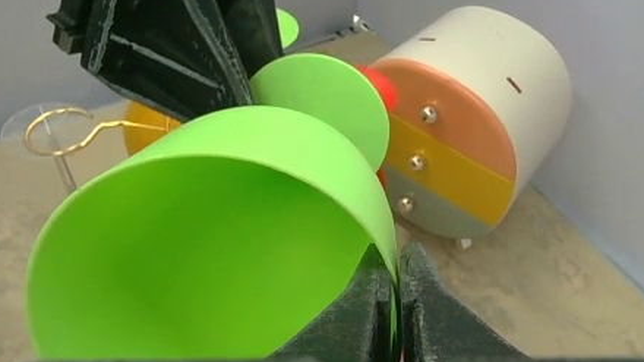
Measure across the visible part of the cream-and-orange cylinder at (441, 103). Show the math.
Physical size ≈ 21.2 cm
Edge pixels: (381, 60), (534, 170)
Size in pixels = √((534 − 381)² + (170 − 60)²) = 188 px
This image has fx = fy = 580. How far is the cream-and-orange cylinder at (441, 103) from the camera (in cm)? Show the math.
Depth = focal length × physical size / size in pixels = 580 × 21.2 / 188 = 65.4 cm
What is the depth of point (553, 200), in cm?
86.1
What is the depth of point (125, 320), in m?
0.149
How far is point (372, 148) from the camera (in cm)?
28.2
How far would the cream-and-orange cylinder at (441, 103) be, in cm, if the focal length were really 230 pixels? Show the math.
Depth = focal length × physical size / size in pixels = 230 × 21.2 / 188 = 25.9 cm
